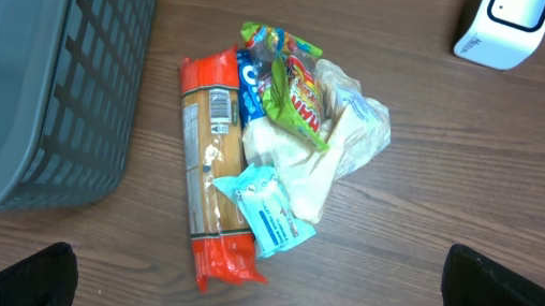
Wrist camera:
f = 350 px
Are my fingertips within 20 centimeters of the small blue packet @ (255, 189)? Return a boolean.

false

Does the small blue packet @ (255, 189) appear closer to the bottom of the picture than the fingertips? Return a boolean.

false

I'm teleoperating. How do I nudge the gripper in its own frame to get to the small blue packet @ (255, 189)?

right: 0.1 centimeters, down: 14.9 centimeters and forward: 25.6 centimeters

